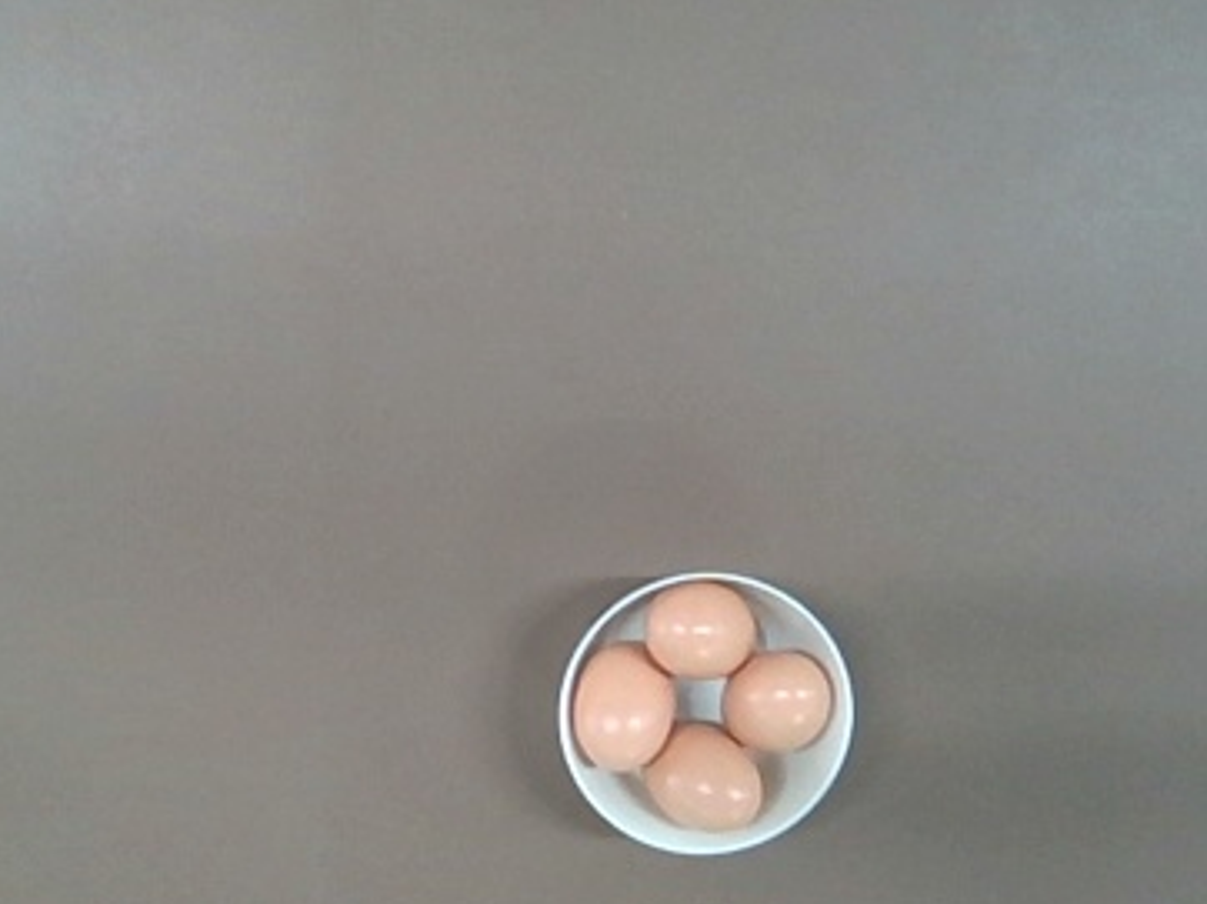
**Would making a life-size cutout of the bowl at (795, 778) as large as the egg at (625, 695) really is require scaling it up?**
no

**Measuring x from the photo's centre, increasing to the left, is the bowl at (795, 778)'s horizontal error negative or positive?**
negative

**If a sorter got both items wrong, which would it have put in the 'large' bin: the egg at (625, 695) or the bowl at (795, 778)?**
the egg

